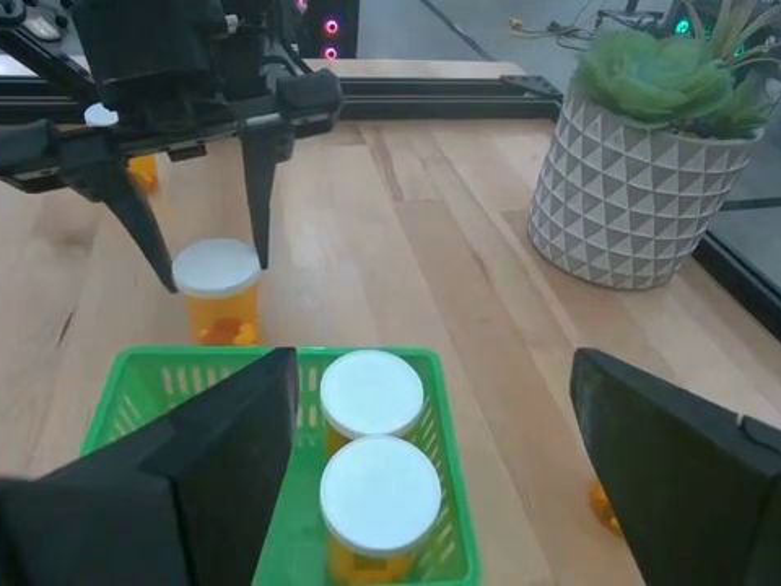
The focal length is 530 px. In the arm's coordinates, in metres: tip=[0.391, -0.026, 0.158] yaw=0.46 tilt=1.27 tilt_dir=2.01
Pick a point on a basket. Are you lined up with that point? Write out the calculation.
Basket: at (158, 375)
Where the gripper would land if lowered vertically: below the image
Offset right in the image ≈ -0.112 m
Offset up in the image ≈ 0.098 m
Image right, in the arm's axes = (cos(yaw), sin(yaw)) = (cos(0.46), sin(0.46)) = (0.896, 0.444)
Image up, in the arm's axes = (-sin(yaw), cos(yaw)) = (-0.444, 0.896)
Move = offset right × image right + offset up × image up = -0.112 × (0.896, 0.444) + 0.098 × (-0.444, 0.896) = (-0.144, 0.038) m
New position = tip + move = (0.391, -0.026) + (-0.144, 0.038) = (0.247, 0.012) m
Length of the move = √((-0.144)² + 0.038²) = 0.149 m
Lined up (within 0.02 m)? 0.149 ≥ 0.02, so no
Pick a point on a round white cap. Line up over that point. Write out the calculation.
Round white cap: at (217, 269)
Where the gripper would land if lowered vertically: below the image
Offset right in the image ≈ -0.096 m
Offset up in the image ≈ 0.155 m
Image right, in the arm's axes = (cos(yaw), sin(yaw)) = (cos(0.46), sin(0.46)) = (0.896, 0.444)
Image up, in the arm's axes = (-sin(yaw), cos(yaw)) = (-0.444, 0.896)
Move = offset right × image right + offset up × image up = -0.096 × (0.896, 0.444) + 0.155 × (-0.444, 0.896) = (-0.155, 0.096) m
New position = tip + move = (0.391, -0.026) + (-0.155, 0.096) = (0.236, 0.070) m
Length of the move = √((-0.155)² + 0.096²) = 0.182 m
Already lined up (within 0.02 m)? 0.182 ≥ 0.02, so no
